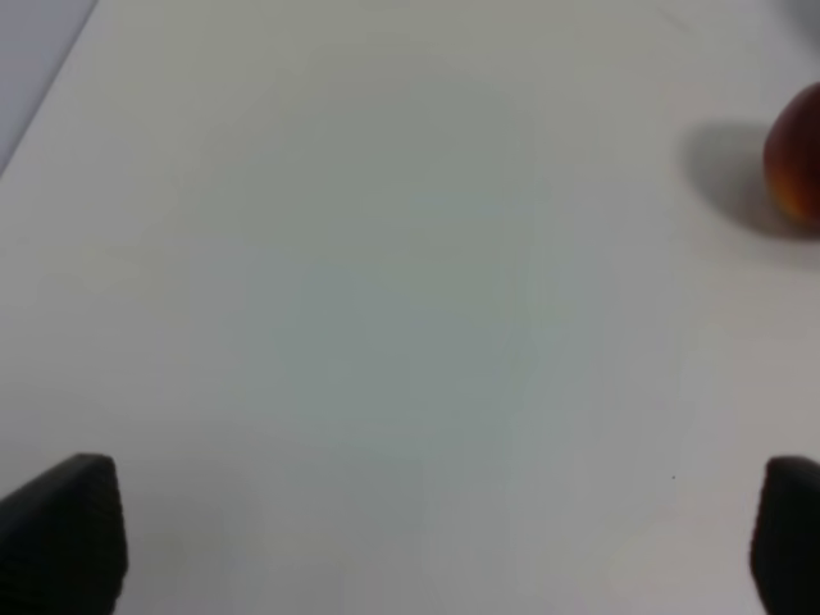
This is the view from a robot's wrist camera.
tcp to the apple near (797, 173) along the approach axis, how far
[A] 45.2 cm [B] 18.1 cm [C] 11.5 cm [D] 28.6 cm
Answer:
D
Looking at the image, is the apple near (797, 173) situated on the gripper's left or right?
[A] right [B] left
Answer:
A
